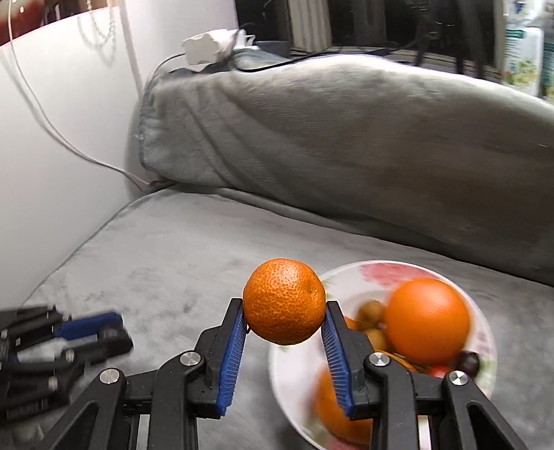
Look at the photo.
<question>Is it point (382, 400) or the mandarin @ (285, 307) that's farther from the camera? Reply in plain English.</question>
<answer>Between point (382, 400) and the mandarin @ (285, 307), the more distant from the lens is the mandarin @ (285, 307).</answer>
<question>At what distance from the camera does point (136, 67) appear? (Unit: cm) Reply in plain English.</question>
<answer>The z-distance from the camera to point (136, 67) is 39.1 cm.</answer>
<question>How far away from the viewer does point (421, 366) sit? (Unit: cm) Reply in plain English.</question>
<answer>From the lens, point (421, 366) is about 15.9 cm away.</answer>
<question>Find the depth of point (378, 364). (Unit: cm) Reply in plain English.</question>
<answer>Point (378, 364) lies at roughly 7.2 cm from the camera.</answer>
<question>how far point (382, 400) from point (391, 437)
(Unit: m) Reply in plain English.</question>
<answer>Between point (382, 400) and point (391, 437), the distance is 0.015 m.</answer>
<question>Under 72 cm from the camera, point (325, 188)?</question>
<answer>yep</answer>
